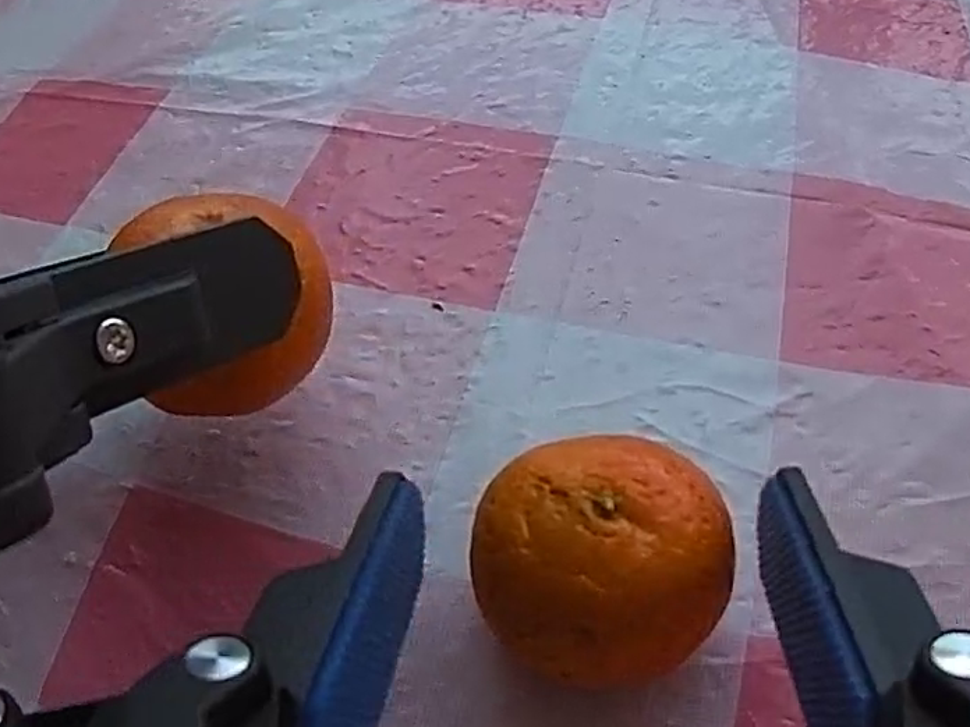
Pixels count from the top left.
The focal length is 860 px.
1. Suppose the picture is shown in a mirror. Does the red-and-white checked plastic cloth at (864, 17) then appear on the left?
Yes
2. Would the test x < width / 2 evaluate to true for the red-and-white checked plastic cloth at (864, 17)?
No
